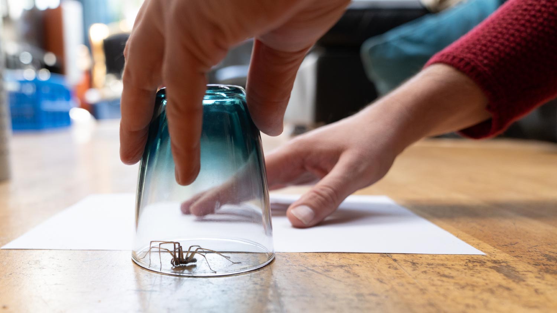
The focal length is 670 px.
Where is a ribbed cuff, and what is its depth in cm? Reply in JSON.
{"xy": [487, 90], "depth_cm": 53.7}
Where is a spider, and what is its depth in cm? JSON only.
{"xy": [180, 256], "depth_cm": 38.5}
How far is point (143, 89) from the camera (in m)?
0.355
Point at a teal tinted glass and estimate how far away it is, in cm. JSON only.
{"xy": [208, 198], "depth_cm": 39.4}
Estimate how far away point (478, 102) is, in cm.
55.2
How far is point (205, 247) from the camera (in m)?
0.400
